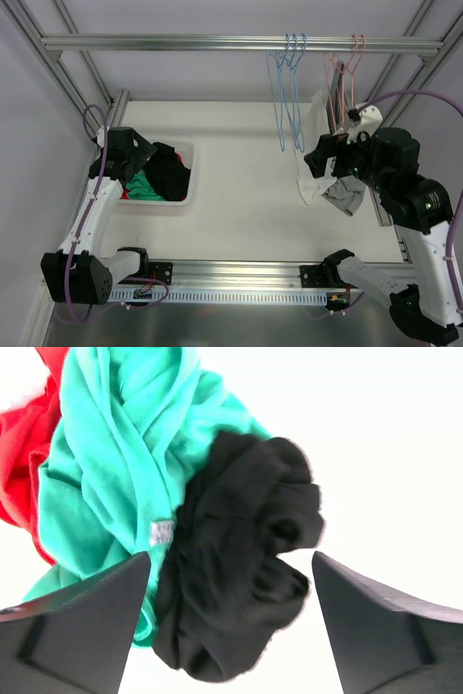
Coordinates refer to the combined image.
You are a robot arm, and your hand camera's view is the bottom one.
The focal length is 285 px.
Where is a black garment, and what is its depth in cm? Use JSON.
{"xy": [238, 585], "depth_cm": 17.8}
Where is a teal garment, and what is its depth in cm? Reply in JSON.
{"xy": [109, 463], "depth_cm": 17.9}
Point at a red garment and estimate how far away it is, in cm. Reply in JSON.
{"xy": [22, 456], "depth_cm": 22.7}
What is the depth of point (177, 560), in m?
0.188
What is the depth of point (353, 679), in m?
0.100
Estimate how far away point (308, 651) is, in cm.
43.0
